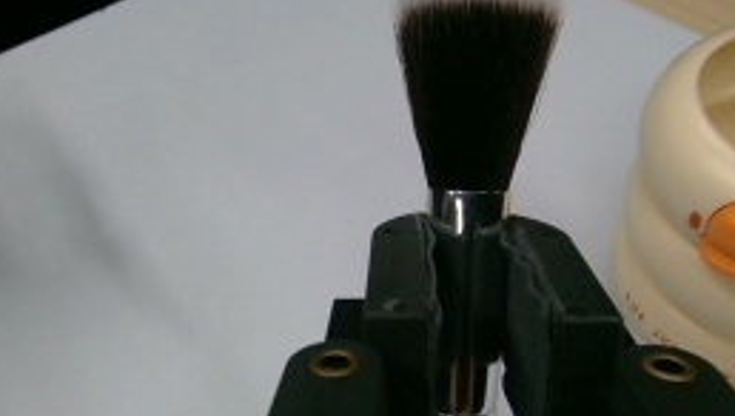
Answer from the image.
quick q: pixel (109, 32) farther from cam than the brush near (477, 92)?
a. Yes
b. No
Answer:
a.
Which of the two, pixel (534, 260) or pixel (41, 146), is further from the camera?
a. pixel (534, 260)
b. pixel (41, 146)
Answer:
b.
Report the depth value at pixel (505, 160).
a. 0.142 metres
b. 0.084 metres
c. 0.050 metres
d. 0.240 metres
Answer:
b.
Checking: how far is pixel (631, 78) from my camera right now?
a. 3.497 metres
b. 1.593 metres
c. 0.726 metres
d. 0.331 metres
Answer:
d.
how far away is pixel (66, 346) from the camera in this shot
a. 0.951 metres
b. 1.756 metres
c. 0.279 metres
d. 0.515 metres
Answer:
c.
Estimate the distance from the camera to pixel (86, 366).
a. 0.270 metres
b. 0.483 metres
Answer:
a.
